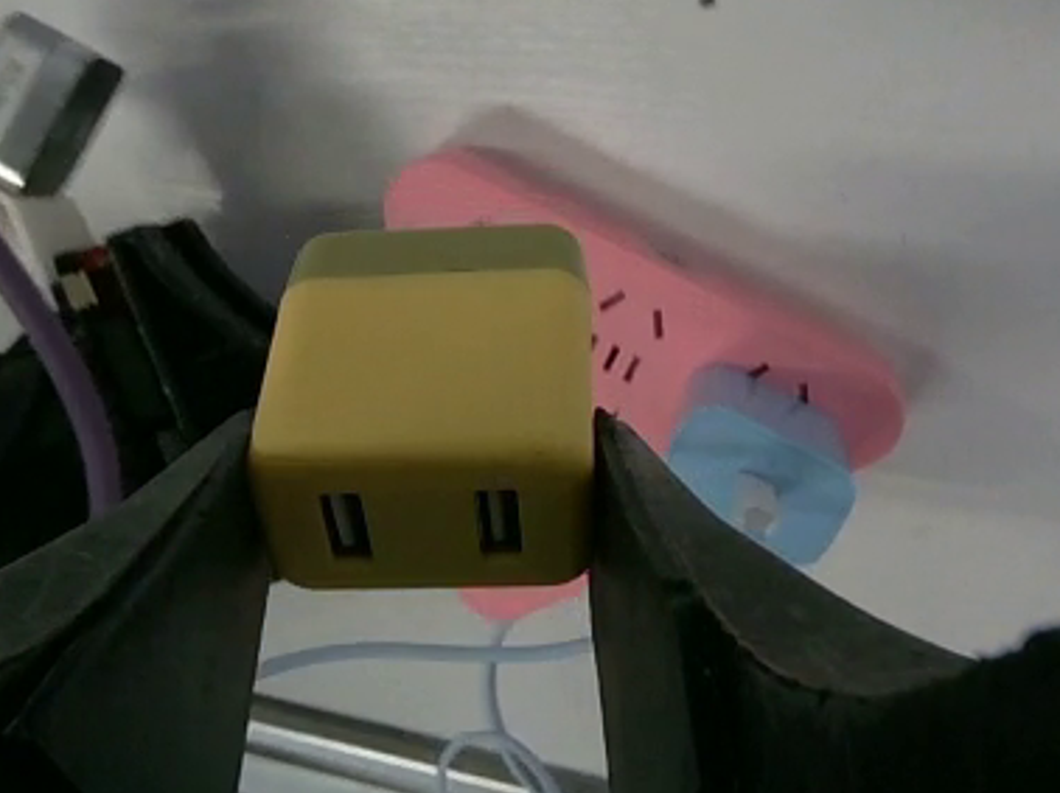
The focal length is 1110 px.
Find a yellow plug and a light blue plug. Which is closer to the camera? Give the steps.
Yellow plug: at (424, 446), depth ≈ 12.5 cm
Light blue plug: at (755, 452), depth ≈ 25.0 cm
Comparison: 12.5 < 25.0
Answer: yellow plug
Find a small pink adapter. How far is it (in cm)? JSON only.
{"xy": [674, 320], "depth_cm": 29.1}
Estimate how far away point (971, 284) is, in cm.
29.4
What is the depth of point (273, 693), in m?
0.429
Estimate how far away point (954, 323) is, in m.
0.299
